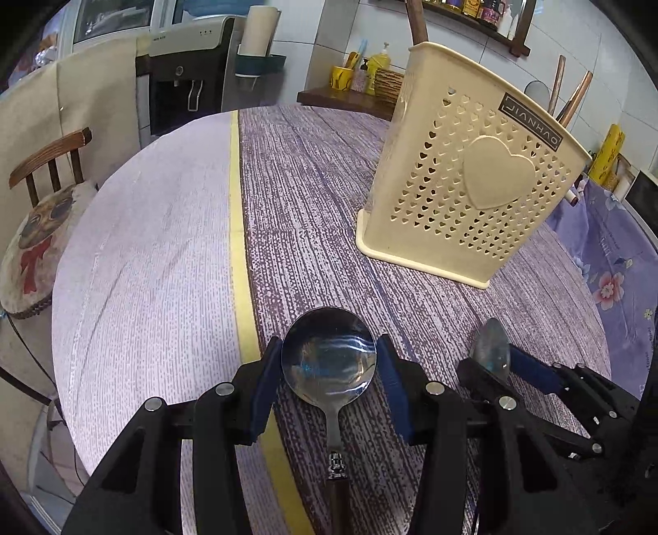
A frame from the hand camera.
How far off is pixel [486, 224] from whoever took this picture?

Approximately 0.15 m.

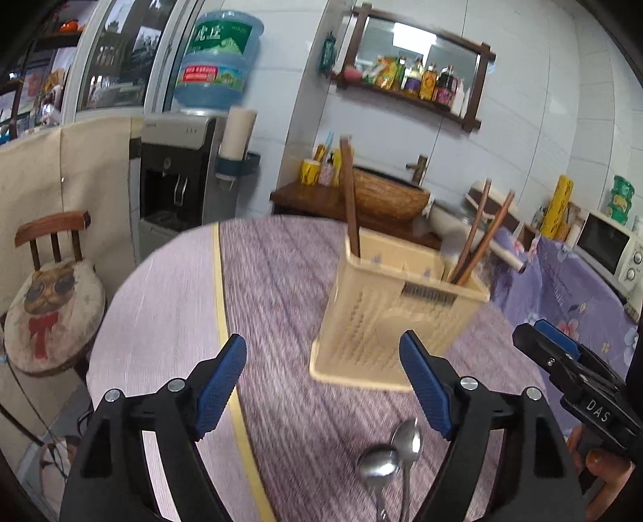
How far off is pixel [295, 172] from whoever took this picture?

Approximately 1.04 m.

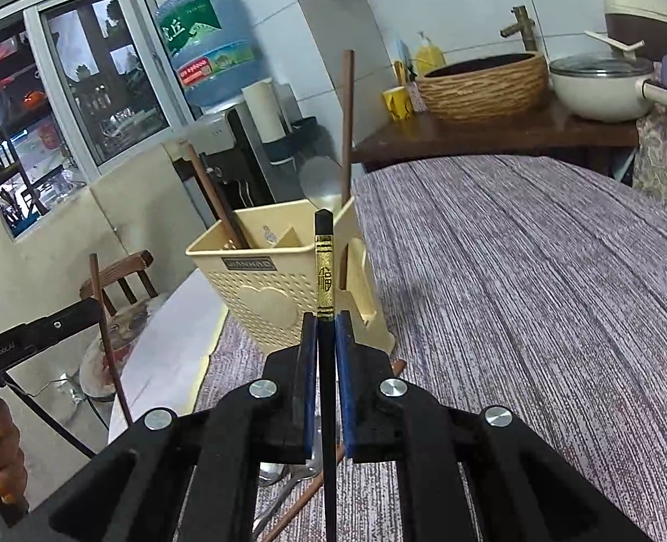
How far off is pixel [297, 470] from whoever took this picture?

Approximately 0.23 m.

